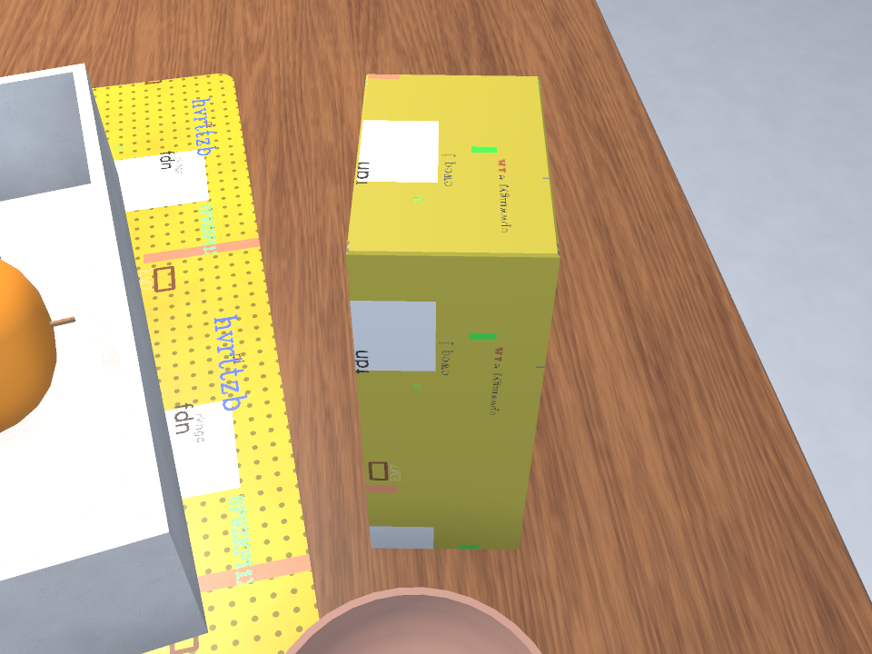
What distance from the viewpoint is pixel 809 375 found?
1349 mm

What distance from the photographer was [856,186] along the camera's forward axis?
164.6cm

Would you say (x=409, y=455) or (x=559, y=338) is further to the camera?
(x=559, y=338)

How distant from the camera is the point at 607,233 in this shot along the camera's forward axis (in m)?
0.522

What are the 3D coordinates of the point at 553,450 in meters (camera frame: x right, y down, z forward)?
(0.053, 0.056, 0.422)

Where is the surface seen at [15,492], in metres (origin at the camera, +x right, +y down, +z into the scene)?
(-0.180, 0.071, 0.400)

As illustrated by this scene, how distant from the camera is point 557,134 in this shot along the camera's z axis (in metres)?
0.585

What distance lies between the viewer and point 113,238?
40.4 centimetres

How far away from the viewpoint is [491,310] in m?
0.282

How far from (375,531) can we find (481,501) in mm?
48

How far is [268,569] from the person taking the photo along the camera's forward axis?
1.246 feet

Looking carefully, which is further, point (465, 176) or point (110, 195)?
point (110, 195)

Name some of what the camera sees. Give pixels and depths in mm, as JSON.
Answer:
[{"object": "box", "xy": [450, 303], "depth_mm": 280}]

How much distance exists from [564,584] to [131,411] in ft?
0.598

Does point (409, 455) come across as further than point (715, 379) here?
No

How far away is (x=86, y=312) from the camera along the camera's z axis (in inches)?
18.62

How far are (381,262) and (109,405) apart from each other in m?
0.220
